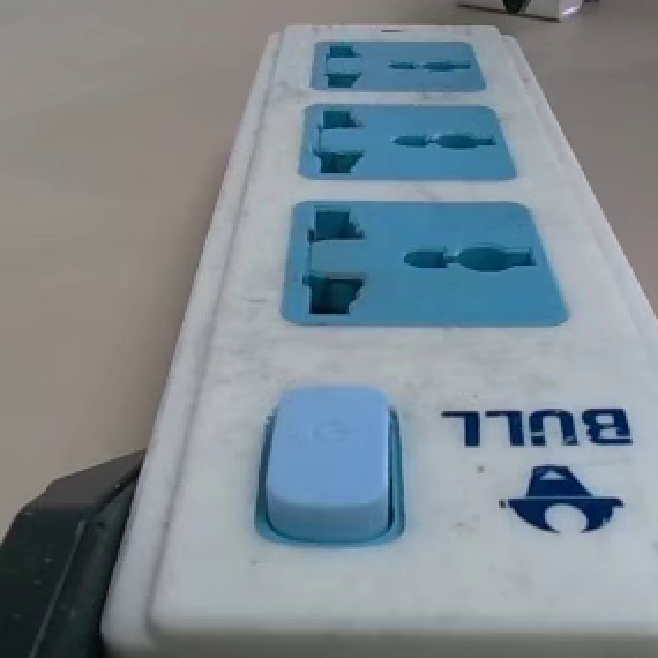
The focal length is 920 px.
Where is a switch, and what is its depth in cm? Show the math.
Pixel: (333, 467)
Opposite edges: (266, 465), (391, 465)
Size in the image = 391 − 266 = 125 px
Physical size ≈ 1.1 cm
Distance = focal length × physical size / size in the image = 920 × 1.1 / 125 = 8.1 cm
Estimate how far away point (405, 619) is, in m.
0.07
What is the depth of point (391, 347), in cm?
9.8
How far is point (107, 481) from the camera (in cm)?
8.6
